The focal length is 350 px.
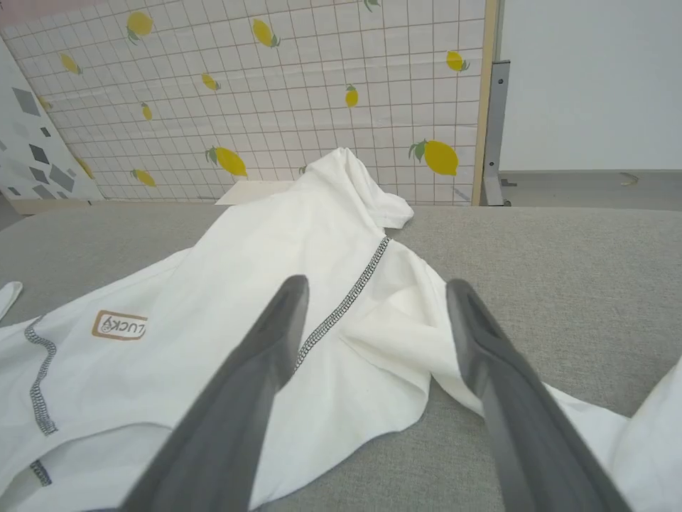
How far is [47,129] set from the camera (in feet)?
3.717

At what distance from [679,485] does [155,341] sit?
0.338m

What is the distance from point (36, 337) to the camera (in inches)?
12.53

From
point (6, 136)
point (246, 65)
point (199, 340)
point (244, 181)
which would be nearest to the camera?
point (199, 340)

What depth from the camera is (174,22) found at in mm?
816

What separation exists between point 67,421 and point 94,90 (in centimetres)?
106.4

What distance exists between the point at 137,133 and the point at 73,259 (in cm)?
78.2

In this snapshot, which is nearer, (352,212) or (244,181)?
(352,212)

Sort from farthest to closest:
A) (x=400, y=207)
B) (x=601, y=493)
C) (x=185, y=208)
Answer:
(x=185, y=208)
(x=400, y=207)
(x=601, y=493)

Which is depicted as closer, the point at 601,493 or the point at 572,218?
the point at 601,493

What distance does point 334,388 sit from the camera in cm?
23.1

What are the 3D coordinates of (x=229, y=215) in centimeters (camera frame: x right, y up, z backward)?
(-10.4, 3.8, -33.8)

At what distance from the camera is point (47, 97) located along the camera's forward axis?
105.7 cm

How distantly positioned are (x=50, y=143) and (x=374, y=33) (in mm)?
1115

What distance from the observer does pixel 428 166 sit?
864mm

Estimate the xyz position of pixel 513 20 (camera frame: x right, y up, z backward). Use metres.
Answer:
(0.399, 0.544, -0.768)

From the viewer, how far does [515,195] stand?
101.9cm

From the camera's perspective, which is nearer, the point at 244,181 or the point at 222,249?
the point at 222,249

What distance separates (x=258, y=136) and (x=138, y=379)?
805mm

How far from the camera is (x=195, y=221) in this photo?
0.454 meters

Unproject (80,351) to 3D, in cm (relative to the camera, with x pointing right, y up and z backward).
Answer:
(-21.3, -7.8, -29.6)

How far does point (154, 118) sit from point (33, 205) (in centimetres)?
84.8

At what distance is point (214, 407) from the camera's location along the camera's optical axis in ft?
0.219
